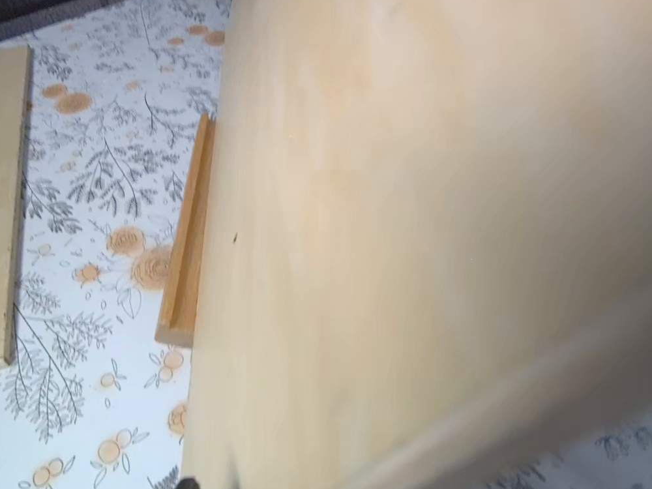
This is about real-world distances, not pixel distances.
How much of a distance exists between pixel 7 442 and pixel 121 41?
49.5 cm

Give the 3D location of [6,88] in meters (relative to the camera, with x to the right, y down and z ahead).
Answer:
(-0.371, -0.169, 0.467)

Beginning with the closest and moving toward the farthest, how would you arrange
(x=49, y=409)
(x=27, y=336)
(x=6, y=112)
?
(x=49, y=409) < (x=27, y=336) < (x=6, y=112)

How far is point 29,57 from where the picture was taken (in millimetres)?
519

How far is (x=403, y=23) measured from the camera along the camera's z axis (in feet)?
0.20

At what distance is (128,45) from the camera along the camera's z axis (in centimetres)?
55.4

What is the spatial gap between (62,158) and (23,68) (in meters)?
0.19

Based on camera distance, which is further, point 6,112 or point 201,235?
point 6,112

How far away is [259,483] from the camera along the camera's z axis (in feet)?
0.28

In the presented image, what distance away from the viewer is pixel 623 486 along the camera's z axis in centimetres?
25.2

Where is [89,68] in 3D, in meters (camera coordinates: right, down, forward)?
(-0.296, -0.204, 0.515)

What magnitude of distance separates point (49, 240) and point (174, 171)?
0.12 m

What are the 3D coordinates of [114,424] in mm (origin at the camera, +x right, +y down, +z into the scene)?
(-128, 101, 248)

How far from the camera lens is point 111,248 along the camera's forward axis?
334mm

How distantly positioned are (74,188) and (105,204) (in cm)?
4.1

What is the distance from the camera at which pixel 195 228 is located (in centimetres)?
27.3

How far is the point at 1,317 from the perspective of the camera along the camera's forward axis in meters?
0.28

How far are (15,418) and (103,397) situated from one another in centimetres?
5.3

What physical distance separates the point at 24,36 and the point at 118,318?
50.0 centimetres

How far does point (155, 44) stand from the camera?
55.9 cm

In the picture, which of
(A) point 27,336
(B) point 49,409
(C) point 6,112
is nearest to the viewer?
(B) point 49,409

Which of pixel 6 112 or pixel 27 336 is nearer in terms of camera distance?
pixel 27 336
